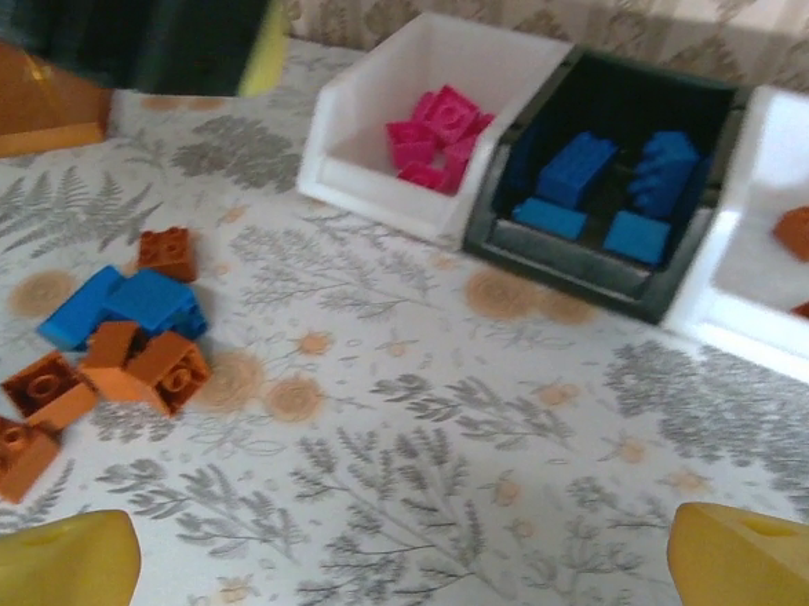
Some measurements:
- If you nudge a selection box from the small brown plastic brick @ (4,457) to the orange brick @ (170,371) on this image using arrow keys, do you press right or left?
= right
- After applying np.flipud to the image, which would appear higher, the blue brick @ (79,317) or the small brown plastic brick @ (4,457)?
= the small brown plastic brick
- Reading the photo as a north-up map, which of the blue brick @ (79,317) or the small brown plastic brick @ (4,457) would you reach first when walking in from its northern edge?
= the blue brick
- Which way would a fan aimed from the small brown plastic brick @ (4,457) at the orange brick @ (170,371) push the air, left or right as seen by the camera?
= right
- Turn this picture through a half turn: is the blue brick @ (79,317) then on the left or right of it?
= right
